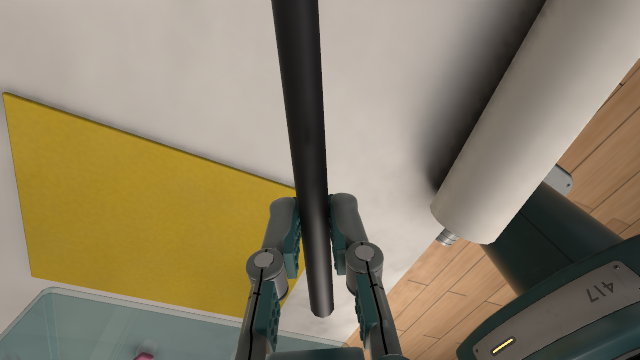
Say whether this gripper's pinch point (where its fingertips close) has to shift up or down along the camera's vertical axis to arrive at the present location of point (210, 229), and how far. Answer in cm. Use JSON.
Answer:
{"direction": "down", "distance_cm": 3.1}

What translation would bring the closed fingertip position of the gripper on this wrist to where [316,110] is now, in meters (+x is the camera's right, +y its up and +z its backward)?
(0.001, 0.043, 0.028)

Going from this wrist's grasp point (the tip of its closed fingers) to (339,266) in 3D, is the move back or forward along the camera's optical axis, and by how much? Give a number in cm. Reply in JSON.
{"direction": "back", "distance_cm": 1.8}

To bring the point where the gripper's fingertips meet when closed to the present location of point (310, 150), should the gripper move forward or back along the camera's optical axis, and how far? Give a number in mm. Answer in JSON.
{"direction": "back", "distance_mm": 21}

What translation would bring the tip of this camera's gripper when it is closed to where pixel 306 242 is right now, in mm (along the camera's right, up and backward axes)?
(-4, -9, -5)

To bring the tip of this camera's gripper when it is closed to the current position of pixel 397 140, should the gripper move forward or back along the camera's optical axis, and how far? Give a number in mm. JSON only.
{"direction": "forward", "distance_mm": 119}

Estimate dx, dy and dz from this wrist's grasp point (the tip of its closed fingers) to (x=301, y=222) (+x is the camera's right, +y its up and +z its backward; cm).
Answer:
(-0.6, 0.1, -0.1)

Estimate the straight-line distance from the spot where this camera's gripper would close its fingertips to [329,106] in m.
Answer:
0.128

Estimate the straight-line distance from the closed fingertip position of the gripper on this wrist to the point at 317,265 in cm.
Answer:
2.4

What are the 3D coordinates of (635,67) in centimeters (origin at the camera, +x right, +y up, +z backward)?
(110.3, 39.3, -95.1)

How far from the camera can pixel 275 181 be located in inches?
9.92

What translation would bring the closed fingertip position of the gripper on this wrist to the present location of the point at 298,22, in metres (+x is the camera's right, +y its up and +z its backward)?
(-0.004, 0.064, 0.042)

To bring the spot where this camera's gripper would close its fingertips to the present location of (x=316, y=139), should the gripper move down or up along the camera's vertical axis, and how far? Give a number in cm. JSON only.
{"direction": "up", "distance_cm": 3.4}

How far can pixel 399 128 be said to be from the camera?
0.760ft

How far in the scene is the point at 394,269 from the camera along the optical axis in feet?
1.074

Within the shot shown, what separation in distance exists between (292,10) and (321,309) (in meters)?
0.138

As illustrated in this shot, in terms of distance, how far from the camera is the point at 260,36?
0.625 ft

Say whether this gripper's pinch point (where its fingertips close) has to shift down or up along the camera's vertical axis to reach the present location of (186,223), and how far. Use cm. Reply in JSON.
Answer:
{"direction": "down", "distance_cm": 2.4}
